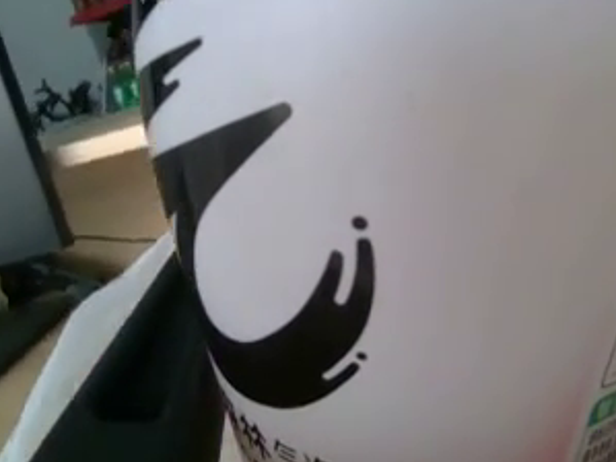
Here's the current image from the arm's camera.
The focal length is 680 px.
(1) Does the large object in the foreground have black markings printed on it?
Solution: Yes, it has bold black markings printed on it.
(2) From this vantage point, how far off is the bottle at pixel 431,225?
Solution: 0.060m
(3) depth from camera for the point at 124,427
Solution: 0.080m
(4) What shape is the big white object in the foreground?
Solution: Roughly cylindrical
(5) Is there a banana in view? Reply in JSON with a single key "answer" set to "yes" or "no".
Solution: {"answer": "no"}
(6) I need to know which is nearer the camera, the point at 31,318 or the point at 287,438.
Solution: The point at 287,438
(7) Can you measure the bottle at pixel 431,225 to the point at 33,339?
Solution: 0.724m
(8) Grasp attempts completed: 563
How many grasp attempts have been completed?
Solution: 563 grasp attempts have been completed.
